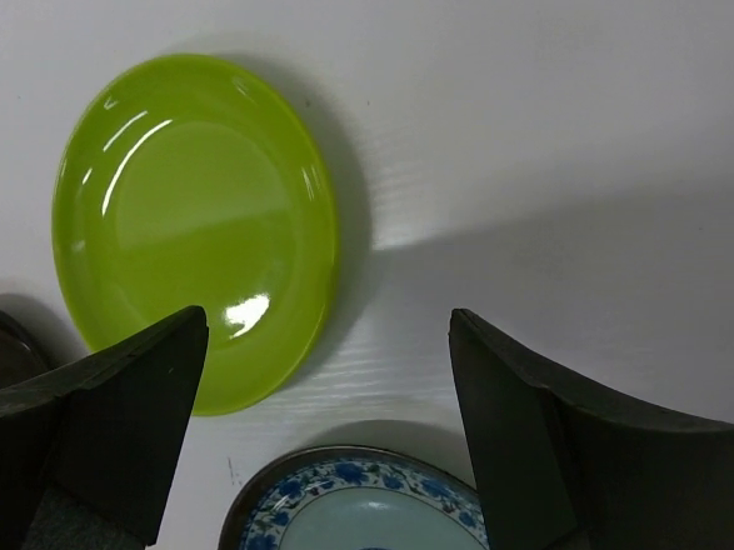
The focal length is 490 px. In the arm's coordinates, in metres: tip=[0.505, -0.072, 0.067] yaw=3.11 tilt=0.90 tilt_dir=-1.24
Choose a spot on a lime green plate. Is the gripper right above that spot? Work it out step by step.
Lime green plate: at (193, 198)
Going straight down, the gripper lands at: (376, 301)
Gap right in the image ≈ -0.084 m
Gap up in the image ≈ 0.041 m
Image right, in the arm's axes = (cos(yaw), sin(yaw)) = (cos(3.11), sin(3.11)) = (-1.000, 0.032)
Image up, in the arm's axes = (-sin(yaw), cos(yaw)) = (-0.032, -1.000)
Move = gap right · image right + gap up · image up = -0.084 · (-1.000, 0.032) + 0.041 · (-0.032, -1.000) = (0.083, -0.044) m
New position = tip + move = (0.505, -0.072) + (0.083, -0.044) = (0.588, -0.116) m
Length of the move = √(0.083² + (-0.044)²) = 0.094 m
Lined up (within 0.02 m)? 0.094 ≥ 0.02, so no
